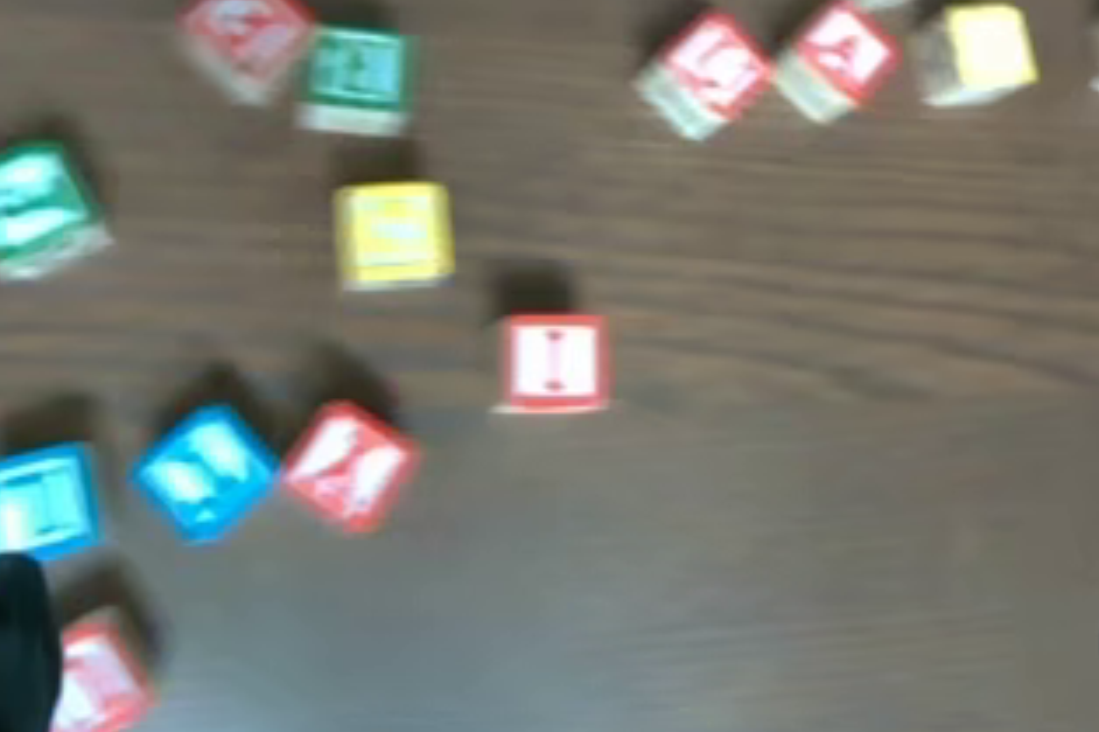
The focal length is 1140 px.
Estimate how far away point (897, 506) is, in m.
0.42
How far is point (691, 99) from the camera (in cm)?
40.4
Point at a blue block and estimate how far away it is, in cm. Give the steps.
Pixel: (26, 495)
Opposite edges: (18, 455), (43, 557)
Size in pixels = sqrt((43 - 18)^2 + (557 - 455)^2) = 105 px
Real size ≈ 3.0 cm
Distance from the camera = focal length * real size / size in pixels = 1140 * 3.0 / 105 = 32.6 cm
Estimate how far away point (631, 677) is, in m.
0.39
